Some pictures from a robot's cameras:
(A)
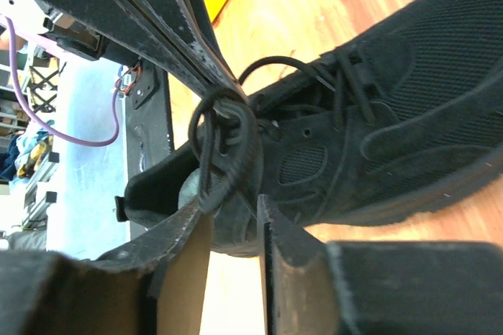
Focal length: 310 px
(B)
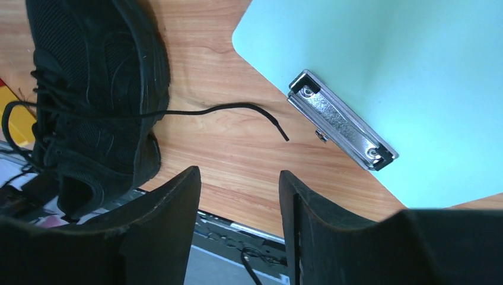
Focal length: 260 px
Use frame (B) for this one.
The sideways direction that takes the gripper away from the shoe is right.
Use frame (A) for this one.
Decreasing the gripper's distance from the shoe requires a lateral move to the right.
